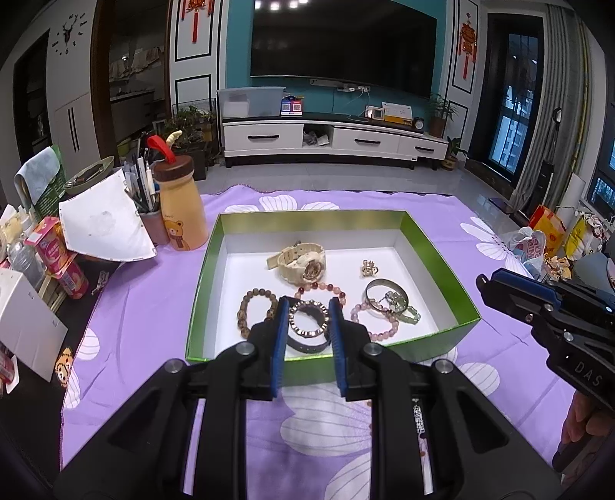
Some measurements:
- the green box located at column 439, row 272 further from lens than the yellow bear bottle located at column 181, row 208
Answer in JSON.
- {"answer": false}
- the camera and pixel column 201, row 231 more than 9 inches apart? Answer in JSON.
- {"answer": true}
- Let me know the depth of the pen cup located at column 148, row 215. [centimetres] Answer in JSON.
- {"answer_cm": 30.9}
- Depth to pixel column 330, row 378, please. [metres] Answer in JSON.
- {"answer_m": 0.197}
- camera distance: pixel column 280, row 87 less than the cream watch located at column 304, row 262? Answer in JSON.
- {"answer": false}
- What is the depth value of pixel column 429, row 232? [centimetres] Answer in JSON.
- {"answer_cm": 42.9}
